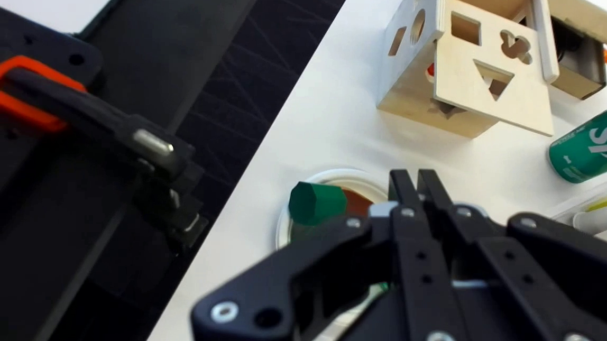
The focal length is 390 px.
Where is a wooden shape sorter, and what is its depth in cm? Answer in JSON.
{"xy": [471, 26], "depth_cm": 41.4}
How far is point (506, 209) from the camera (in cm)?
48.6
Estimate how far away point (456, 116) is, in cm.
47.8
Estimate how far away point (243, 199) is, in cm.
38.4
